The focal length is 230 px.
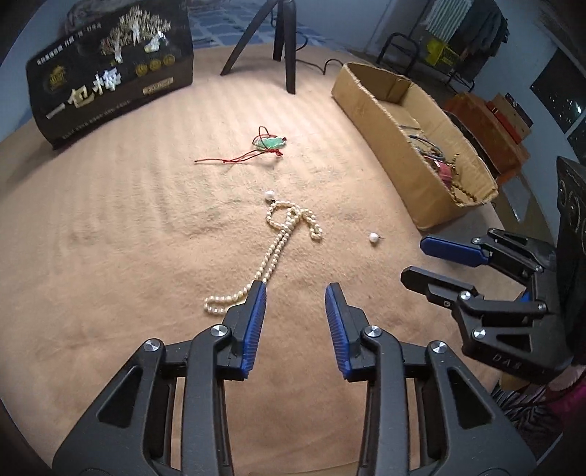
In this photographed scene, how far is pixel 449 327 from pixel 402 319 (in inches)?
2.95

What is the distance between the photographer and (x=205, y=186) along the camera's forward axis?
19.2cm

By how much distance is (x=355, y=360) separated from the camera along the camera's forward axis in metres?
0.069

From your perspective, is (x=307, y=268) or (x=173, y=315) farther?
(x=307, y=268)

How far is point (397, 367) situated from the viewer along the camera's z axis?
0.190 feet

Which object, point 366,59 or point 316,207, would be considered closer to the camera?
point 316,207

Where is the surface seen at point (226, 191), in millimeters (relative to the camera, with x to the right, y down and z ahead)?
(-60, -36, 194)

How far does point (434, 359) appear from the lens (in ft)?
0.192

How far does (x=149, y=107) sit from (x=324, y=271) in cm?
29.8

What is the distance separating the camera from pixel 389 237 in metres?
0.215

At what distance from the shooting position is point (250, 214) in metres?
0.190

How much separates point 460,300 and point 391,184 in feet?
0.576

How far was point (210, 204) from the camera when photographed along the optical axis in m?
0.185

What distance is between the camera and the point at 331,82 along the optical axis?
0.345 m

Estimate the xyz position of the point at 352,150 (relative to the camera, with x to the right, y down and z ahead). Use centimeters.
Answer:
(7.2, -10.0, 25.9)

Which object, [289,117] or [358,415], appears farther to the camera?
[289,117]

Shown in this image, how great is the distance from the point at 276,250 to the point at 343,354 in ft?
0.375
